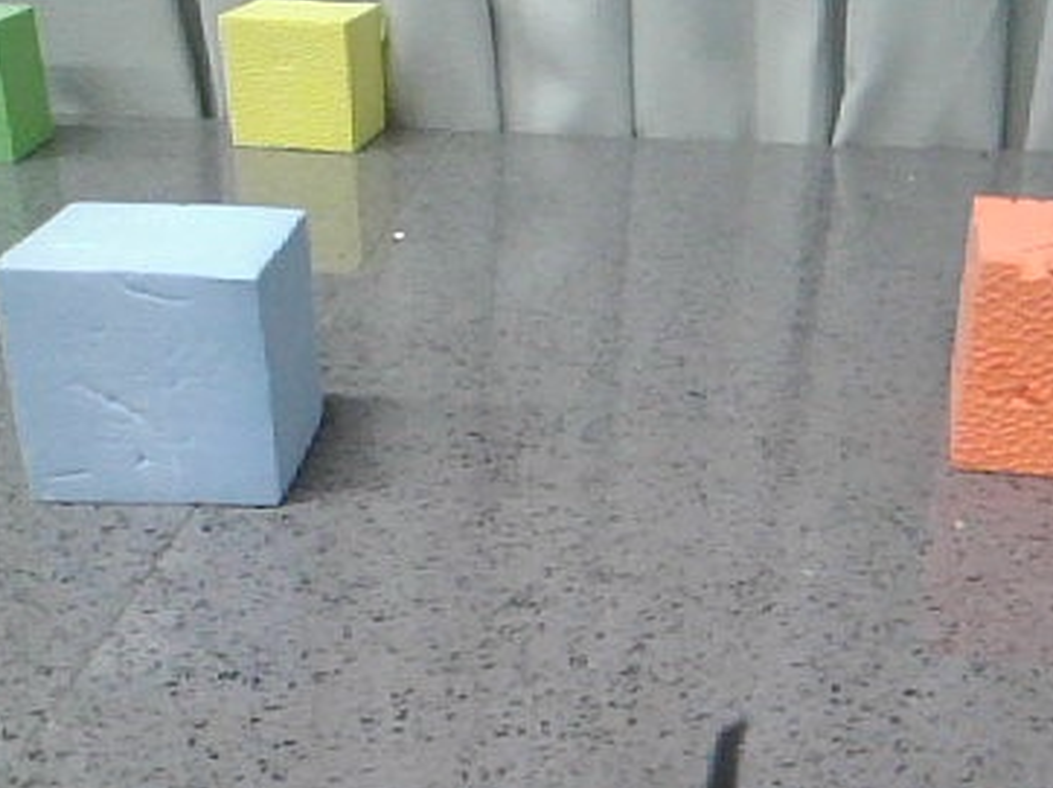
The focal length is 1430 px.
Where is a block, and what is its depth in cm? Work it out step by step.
Pixel: (158, 341)
Opposite edges: (7, 354), (315, 354)
Apparent size = 315 - 7 = 308 px
Real size ≈ 7.4 cm
Depth = focal length * real size / apparent size = 1430 * 7.4 / 308 = 34.4 cm
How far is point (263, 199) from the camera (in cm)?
60.5
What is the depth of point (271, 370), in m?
0.344
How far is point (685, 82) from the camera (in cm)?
72.9
